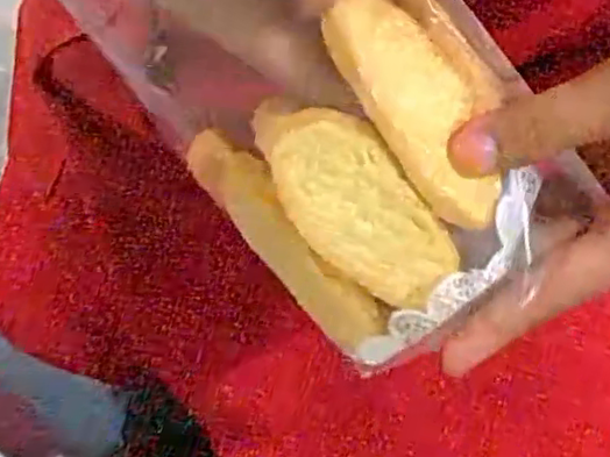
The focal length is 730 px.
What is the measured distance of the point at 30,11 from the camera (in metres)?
0.437

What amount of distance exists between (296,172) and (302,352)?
0.913 ft

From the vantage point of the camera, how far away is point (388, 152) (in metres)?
0.230

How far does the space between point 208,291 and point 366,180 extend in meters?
0.272

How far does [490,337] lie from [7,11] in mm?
1255

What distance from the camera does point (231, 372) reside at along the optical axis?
48.5 cm

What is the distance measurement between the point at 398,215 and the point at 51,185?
0.281 metres

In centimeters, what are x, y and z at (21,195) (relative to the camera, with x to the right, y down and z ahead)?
(-16.7, -2.1, 44.9)

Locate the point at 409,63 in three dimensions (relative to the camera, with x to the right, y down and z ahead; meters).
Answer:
(0.033, -0.053, 0.226)

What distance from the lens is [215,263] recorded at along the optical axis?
1.620 feet

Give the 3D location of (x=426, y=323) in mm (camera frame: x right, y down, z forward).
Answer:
(42, 32, 254)

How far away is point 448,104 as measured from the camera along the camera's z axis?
232mm

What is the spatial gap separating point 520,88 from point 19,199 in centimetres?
32.2

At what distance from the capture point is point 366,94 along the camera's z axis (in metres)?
0.226

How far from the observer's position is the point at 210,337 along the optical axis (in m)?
0.485

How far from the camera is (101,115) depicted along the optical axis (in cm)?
46.5

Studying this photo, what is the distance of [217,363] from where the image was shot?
485 mm

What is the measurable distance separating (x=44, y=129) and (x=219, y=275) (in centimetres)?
14.2
